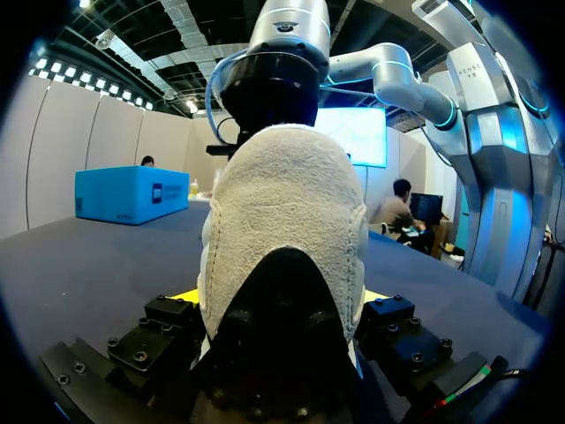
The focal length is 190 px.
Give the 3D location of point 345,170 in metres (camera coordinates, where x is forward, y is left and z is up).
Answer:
(0.063, -0.023, 0.017)

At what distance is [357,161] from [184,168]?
2343mm

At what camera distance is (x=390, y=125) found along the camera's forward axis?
10.780ft

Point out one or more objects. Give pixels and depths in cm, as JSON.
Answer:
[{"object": "shoe", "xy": [282, 212], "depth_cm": 5.9}]

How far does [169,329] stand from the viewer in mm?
53

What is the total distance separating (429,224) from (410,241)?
593 millimetres

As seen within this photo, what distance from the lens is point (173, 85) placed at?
11.296 ft

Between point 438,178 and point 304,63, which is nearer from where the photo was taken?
point 304,63

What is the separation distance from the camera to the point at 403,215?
168.0 centimetres

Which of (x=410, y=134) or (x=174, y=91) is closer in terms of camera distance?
(x=410, y=134)

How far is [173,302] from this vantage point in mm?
67

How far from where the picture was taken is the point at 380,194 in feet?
6.632

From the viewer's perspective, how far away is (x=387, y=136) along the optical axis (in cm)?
203.3

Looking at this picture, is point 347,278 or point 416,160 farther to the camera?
point 416,160

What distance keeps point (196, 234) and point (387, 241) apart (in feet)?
1.419

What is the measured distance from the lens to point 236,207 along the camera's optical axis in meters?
0.061

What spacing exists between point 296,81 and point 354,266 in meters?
0.099

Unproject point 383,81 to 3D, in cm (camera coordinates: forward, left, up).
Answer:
(31.9, -25.3, 33.3)
